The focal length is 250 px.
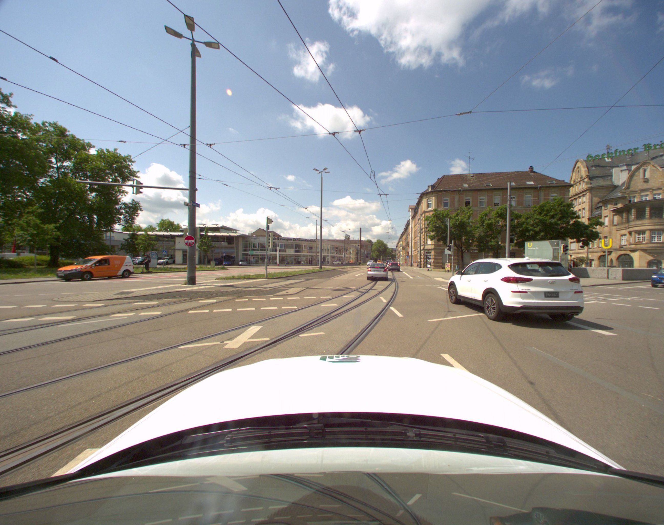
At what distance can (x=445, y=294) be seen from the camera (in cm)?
997

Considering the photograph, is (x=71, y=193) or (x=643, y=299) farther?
(x=71, y=193)

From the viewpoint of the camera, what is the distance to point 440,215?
130 feet

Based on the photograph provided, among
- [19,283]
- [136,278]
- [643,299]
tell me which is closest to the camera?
[643,299]

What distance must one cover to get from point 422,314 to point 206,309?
6348mm

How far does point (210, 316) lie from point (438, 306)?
6.97 m

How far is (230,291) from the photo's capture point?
463 inches

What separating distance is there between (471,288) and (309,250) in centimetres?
6462

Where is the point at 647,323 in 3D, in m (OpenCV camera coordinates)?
(7.38, 1.47, 5.89)

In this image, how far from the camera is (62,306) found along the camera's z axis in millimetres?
7650

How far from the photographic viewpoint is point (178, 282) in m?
15.4

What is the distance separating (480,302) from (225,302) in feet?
27.0

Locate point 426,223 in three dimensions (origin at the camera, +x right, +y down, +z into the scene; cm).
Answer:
(1832, -761, 5066)

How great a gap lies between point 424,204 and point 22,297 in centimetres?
5290

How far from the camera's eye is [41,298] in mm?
9309

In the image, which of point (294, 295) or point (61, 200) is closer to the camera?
point (294, 295)

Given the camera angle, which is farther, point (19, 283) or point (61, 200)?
point (61, 200)

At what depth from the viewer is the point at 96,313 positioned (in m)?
6.79

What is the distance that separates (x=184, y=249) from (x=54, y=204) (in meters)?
25.2

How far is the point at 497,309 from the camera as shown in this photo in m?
6.31

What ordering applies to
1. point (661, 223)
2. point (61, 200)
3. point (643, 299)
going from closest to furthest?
point (643, 299)
point (61, 200)
point (661, 223)

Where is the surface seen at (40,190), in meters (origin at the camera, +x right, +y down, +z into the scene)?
(-34.44, -8.05, 28.91)

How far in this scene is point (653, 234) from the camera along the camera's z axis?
40.7 metres
